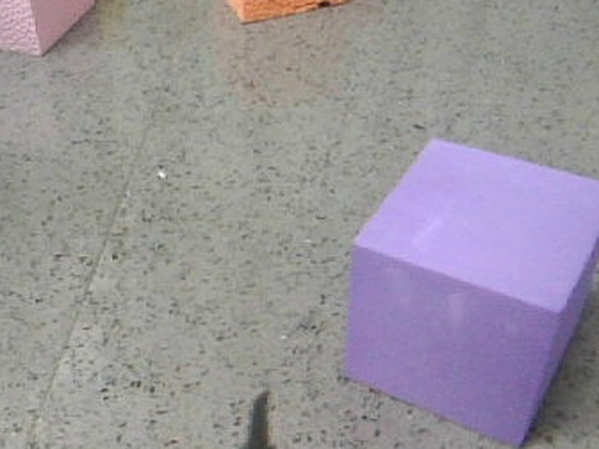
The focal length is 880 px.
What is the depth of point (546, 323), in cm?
23.1
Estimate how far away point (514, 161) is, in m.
0.27
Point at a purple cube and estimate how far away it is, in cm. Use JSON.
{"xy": [476, 255], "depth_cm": 24.4}
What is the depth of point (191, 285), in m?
0.33
